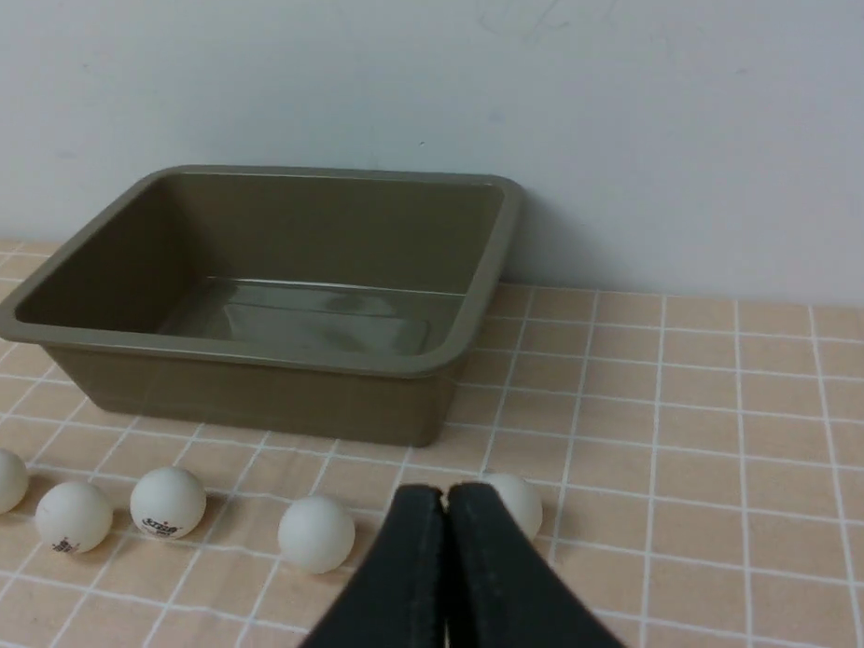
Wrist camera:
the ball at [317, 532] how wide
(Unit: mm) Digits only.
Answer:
39
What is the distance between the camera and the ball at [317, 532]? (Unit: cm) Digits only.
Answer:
43.4
